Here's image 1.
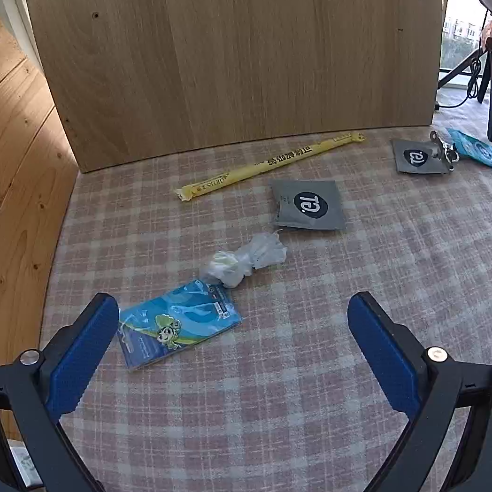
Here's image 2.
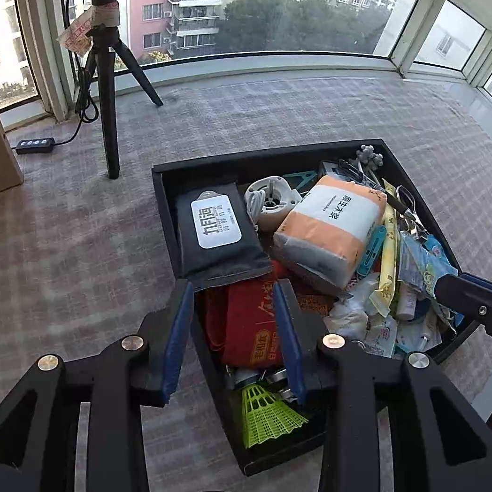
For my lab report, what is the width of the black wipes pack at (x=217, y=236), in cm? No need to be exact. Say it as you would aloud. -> seven centimetres
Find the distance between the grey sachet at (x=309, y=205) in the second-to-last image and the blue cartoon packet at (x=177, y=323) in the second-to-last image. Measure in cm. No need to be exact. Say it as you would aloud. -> fifteen centimetres
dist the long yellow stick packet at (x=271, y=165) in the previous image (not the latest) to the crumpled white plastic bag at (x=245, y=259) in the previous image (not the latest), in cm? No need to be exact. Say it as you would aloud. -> eleven centimetres
